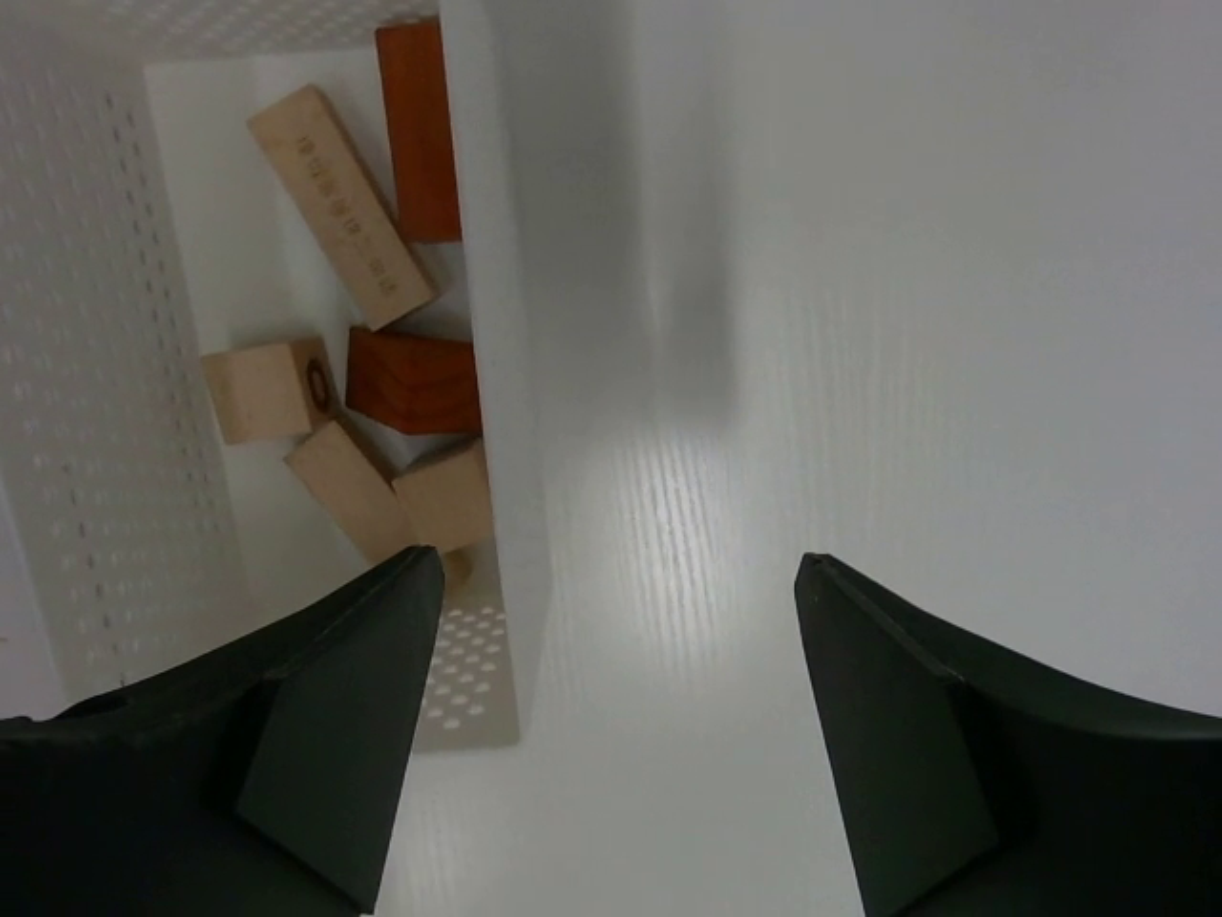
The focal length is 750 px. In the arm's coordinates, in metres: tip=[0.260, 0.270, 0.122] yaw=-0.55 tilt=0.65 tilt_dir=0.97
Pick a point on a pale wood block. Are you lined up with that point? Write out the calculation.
Pale wood block: pixel (302, 138)
Going straight down, the gripper lands at: (599, 449)
Error right in the image ≈ -0.094 m
Error up in the image ≈ 0.105 m
Image right, in the arm's axes = (cos(yaw), sin(yaw)) = (cos(-0.55), sin(-0.55)) = (0.853, -0.523)
Image up, in the arm's axes = (-sin(yaw), cos(yaw)) = (0.523, 0.853)
Move = error right × image right + error up × image up = -0.094 × (0.853, -0.523) + 0.105 × (0.523, 0.853) = (-0.025, 0.139) m
Goal = tip + move = (0.260, 0.270) + (-0.025, 0.139) = (0.235, 0.409) m
Length of the move = √((-0.025)² + 0.139²) = 0.141 m
Lined up (within 0.02 m)? 0.141 ≥ 0.02, so no
